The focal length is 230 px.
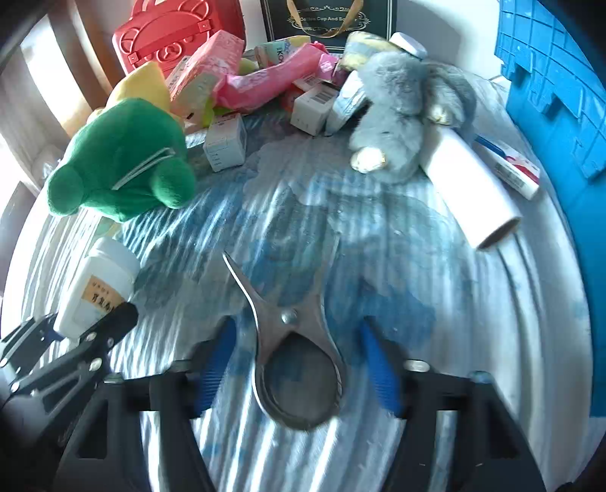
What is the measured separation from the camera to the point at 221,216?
0.174m

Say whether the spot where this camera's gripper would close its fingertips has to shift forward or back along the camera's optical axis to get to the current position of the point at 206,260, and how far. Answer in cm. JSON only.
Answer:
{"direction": "forward", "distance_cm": 3.0}

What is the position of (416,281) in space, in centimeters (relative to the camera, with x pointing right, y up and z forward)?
(7.5, -1.4, 13.4)

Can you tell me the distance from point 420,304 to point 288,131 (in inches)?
7.59

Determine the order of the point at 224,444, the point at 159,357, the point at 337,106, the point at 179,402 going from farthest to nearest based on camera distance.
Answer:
the point at 337,106 → the point at 159,357 → the point at 224,444 → the point at 179,402

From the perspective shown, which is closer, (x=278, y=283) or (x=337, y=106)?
(x=278, y=283)

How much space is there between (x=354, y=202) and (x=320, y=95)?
11.2 cm

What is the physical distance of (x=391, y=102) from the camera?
11.7 centimetres

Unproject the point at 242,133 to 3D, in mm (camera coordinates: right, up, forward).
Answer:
(-52, 118, 192)

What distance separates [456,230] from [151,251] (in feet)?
0.793

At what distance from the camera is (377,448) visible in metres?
0.096

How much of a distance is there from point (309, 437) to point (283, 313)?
0.247ft

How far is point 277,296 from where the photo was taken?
142mm

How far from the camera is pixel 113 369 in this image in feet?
0.423

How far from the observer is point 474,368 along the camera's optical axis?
0.102 metres

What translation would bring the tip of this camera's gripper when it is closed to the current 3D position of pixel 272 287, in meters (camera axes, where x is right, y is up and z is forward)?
(-0.017, 0.018, 0.016)

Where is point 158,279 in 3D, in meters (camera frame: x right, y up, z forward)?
(-0.108, -0.017, 0.158)

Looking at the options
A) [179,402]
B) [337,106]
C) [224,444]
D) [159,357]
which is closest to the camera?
[179,402]

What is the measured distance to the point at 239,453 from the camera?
0.335 feet

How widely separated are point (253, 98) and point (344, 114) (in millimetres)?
81

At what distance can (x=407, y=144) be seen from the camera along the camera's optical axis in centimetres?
12.6

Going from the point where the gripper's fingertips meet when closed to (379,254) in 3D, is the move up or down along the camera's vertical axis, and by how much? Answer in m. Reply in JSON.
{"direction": "up", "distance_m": 0.039}

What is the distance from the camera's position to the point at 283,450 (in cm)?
10.2

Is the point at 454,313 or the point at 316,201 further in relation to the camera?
the point at 316,201

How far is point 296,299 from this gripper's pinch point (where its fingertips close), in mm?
16

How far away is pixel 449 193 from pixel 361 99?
0.096 metres

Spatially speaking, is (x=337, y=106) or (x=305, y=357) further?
(x=337, y=106)
